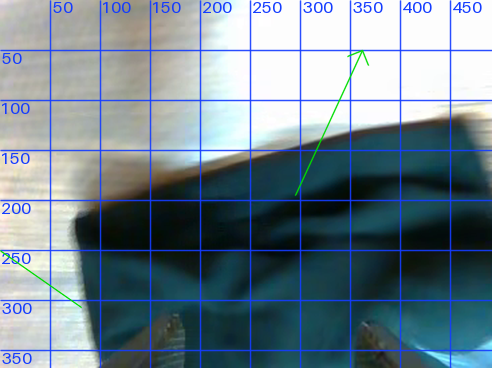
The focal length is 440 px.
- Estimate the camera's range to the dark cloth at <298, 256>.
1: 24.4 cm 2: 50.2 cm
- 1
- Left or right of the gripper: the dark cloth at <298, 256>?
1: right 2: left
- 1
